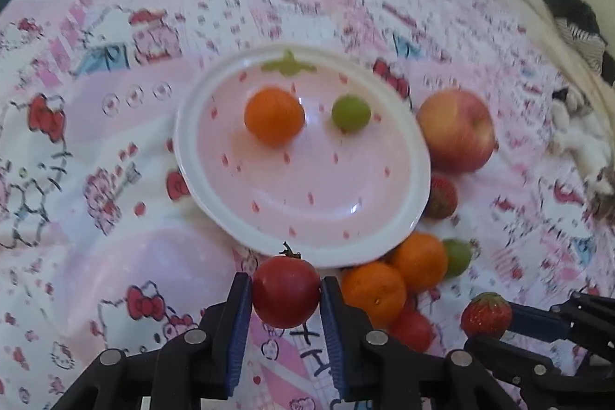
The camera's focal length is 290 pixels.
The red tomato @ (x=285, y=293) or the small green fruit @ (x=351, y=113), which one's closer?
the red tomato
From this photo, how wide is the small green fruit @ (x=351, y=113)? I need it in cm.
about 3.2 cm
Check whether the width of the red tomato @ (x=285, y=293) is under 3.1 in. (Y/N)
Y
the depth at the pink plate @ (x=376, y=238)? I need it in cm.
about 18.5 cm
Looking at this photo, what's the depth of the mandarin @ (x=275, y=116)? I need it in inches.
about 7.3 in
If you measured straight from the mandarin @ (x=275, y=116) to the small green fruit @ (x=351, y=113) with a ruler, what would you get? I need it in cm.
about 7.1 cm
